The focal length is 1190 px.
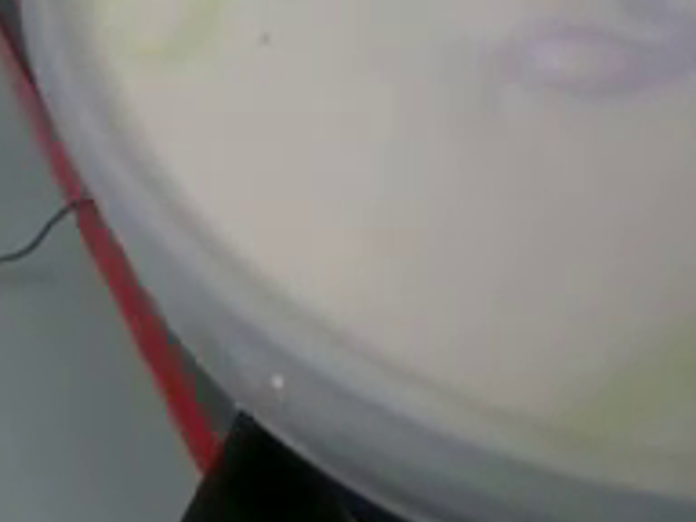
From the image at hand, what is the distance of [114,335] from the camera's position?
4.642ft

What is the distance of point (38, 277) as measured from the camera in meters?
1.49

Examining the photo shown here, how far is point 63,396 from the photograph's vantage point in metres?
1.40

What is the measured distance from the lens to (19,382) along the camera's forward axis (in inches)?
55.86

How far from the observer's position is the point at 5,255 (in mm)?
1498
